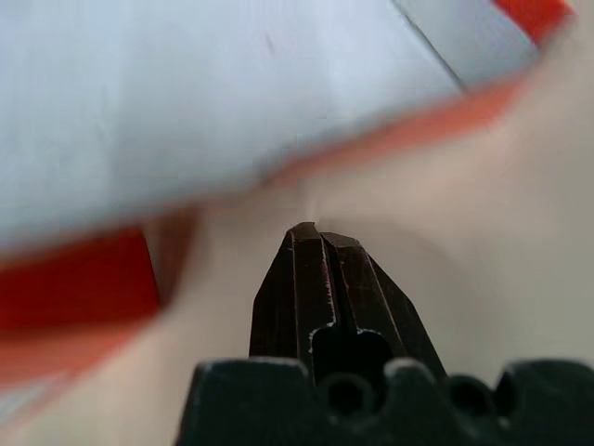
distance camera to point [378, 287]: 7.0 centimeters.
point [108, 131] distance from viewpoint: 12.4 centimeters.
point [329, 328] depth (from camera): 6.2 centimeters.
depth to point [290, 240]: 8.2 centimeters.
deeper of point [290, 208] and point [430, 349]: Point [290, 208].
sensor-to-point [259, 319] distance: 6.6 centimeters.
